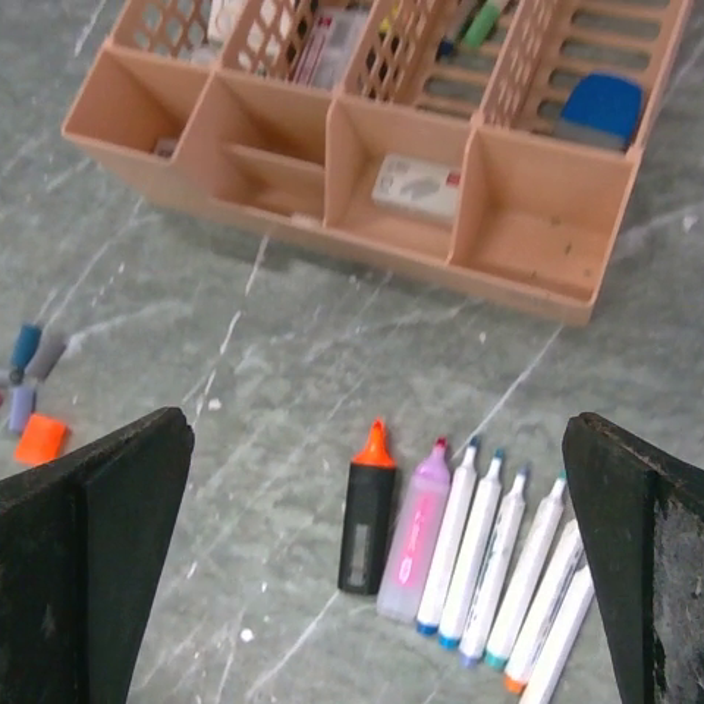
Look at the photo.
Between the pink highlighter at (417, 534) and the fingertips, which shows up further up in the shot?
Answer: the fingertips
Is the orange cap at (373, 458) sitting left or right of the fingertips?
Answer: left
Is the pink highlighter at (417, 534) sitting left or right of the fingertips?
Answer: right
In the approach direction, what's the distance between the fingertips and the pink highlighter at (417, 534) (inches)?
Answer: 2.7
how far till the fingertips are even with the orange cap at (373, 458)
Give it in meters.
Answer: 0.108
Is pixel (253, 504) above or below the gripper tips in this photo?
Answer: below
